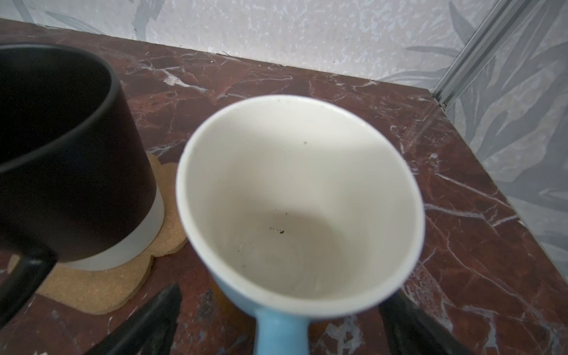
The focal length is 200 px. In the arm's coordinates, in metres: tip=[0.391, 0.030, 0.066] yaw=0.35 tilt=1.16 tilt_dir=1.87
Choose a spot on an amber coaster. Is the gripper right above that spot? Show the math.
Amber coaster: pixel (95, 292)
Spot straight below the gripper: (264, 314)
Gap right in the image ≈ -0.110 m
Gap up in the image ≈ 0.009 m
Image right, in the arm's axes = (cos(yaw), sin(yaw)) = (cos(0.35), sin(0.35)) = (0.939, 0.343)
Image up, in the arm's axes = (-sin(yaw), cos(yaw)) = (-0.343, 0.939)
Move = gap right × image right + gap up × image up = -0.110 × (0.939, 0.343) + 0.009 × (-0.343, 0.939) = (-0.106, -0.029) m
Target = tip + move = (0.391, 0.030) + (-0.106, -0.029) = (0.285, 0.001) m
Length of the move = √((-0.106)² + (-0.029)²) = 0.110 m
Lined up (within 0.02 m)? 0.110 ≥ 0.02, so no
